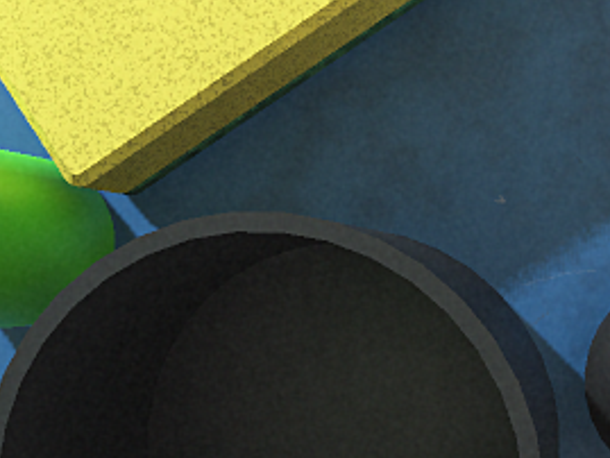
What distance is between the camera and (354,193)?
0.955 feet

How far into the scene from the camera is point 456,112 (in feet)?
0.94

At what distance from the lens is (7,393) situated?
0.22 metres

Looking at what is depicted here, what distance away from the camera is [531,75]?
284 millimetres
